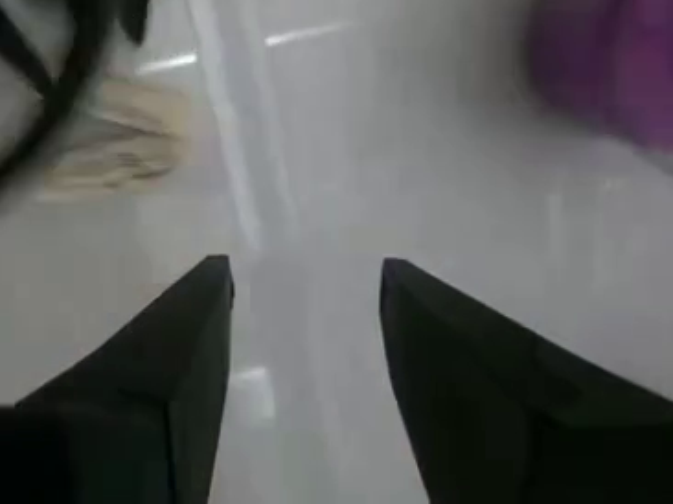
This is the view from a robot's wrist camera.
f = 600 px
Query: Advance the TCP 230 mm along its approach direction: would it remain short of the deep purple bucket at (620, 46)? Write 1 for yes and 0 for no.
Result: 0
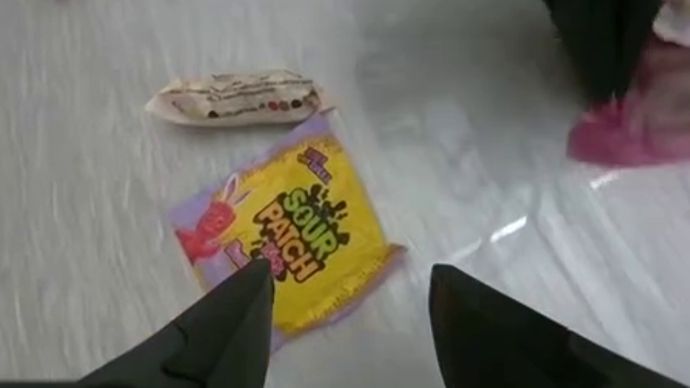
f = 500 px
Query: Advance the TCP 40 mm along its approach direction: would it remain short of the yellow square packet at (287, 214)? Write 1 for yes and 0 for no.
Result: 1
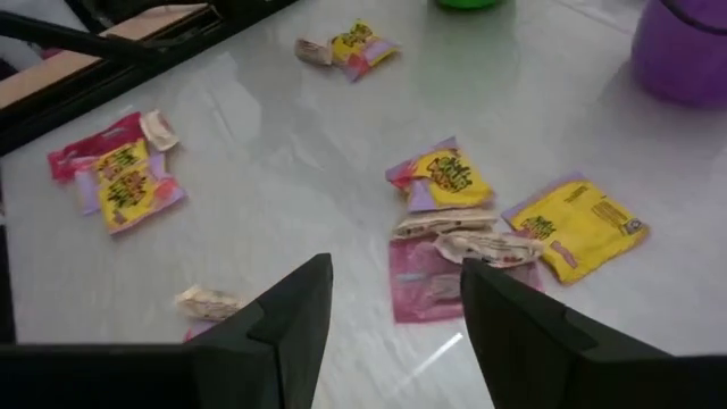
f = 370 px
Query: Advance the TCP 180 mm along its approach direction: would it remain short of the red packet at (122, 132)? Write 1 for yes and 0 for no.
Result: 1
